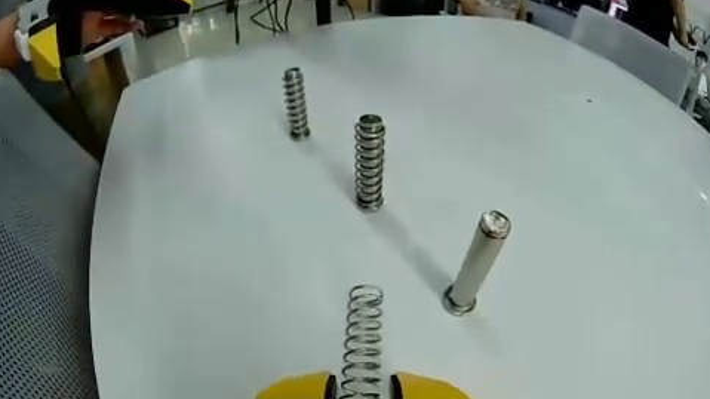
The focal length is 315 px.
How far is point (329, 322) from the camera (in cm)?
14.2
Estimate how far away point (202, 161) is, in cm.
23.1
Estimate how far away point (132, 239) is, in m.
0.178
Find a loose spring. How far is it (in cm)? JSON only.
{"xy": [363, 339], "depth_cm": 13.6}
